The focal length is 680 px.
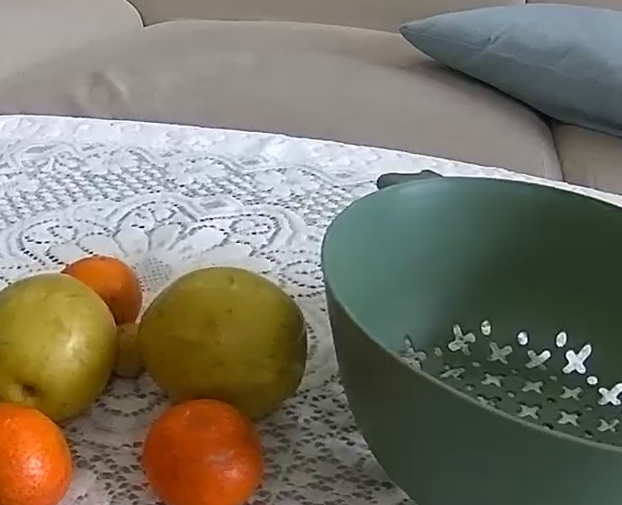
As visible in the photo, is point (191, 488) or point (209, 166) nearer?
point (191, 488)

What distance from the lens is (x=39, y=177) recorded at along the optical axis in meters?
0.527

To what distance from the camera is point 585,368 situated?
0.333 meters

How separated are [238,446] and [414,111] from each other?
56.4 centimetres

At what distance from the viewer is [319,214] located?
1.588ft

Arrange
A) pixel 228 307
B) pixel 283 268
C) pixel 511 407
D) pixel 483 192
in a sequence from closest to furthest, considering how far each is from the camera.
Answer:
pixel 228 307, pixel 511 407, pixel 483 192, pixel 283 268

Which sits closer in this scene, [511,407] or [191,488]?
[191,488]

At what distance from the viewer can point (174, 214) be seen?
18.54 inches

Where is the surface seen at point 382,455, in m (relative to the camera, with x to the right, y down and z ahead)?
(0.026, 0.071, 0.235)

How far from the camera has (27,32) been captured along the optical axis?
3.318ft

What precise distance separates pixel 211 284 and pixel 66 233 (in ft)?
0.689

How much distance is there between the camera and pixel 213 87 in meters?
0.767

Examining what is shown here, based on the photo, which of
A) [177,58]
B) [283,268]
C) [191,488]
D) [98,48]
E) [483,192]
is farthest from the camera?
[98,48]

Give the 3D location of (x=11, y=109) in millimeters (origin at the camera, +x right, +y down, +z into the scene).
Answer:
(-348, -180, 753)

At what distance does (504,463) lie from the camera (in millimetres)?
184

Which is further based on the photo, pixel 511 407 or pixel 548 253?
pixel 548 253

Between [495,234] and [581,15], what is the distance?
602 mm

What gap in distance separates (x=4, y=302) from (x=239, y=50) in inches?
28.03

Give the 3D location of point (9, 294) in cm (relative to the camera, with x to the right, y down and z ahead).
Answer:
(-12.4, 1.5, 26.5)

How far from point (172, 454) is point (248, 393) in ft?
0.135

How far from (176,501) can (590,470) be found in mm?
141

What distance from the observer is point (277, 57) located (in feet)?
2.849

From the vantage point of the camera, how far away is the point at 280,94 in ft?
2.467
